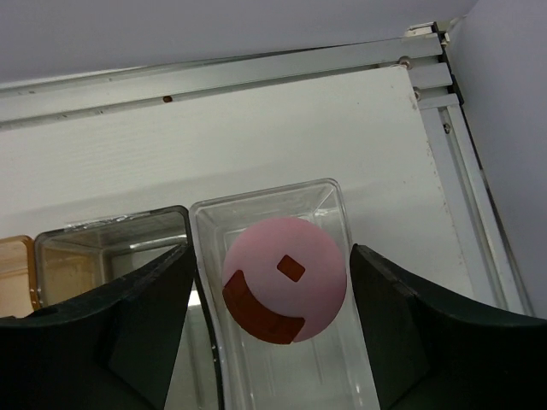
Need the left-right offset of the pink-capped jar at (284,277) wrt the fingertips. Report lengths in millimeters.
right: 5
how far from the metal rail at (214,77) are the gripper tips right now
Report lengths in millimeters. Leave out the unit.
185
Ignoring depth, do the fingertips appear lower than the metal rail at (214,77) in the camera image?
yes
